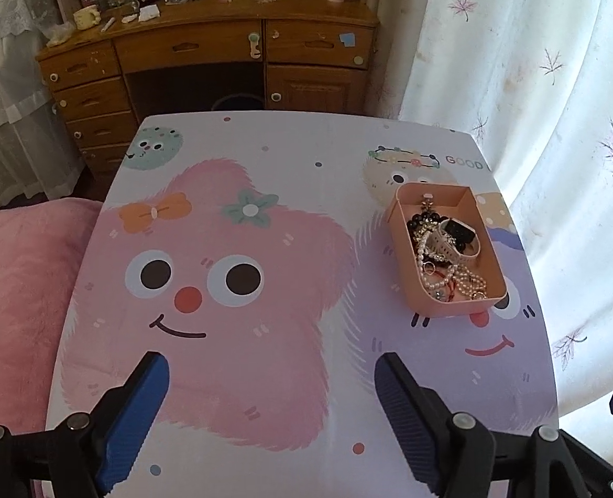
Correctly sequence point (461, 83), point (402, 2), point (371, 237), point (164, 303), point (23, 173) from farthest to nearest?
point (23, 173) → point (402, 2) → point (461, 83) → point (371, 237) → point (164, 303)

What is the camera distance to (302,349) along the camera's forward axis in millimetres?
342

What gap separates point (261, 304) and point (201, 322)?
0.073 m

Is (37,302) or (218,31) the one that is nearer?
(37,302)

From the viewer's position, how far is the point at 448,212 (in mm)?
467

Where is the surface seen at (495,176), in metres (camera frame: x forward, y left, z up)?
(0.537, -0.369, 0.141)

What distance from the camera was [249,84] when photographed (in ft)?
3.407

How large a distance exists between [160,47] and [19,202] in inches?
43.40

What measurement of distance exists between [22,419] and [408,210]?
75.0 centimetres

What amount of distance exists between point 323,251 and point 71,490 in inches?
15.02

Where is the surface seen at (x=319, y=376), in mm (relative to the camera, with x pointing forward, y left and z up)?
(327, -16, -136)

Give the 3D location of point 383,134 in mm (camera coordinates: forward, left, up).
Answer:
(559, -145, 210)

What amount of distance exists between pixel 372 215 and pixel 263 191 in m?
0.161

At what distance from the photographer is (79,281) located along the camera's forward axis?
0.358 m

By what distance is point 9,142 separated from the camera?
859 mm

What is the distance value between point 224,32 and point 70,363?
964mm

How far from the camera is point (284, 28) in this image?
2.674ft

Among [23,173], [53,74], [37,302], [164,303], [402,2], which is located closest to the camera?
[164,303]

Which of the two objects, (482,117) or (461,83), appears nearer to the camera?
(482,117)

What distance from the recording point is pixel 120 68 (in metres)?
0.852

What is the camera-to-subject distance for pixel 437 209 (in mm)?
466

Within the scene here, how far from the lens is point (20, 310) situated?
0.450m

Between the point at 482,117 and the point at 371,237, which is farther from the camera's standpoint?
the point at 482,117
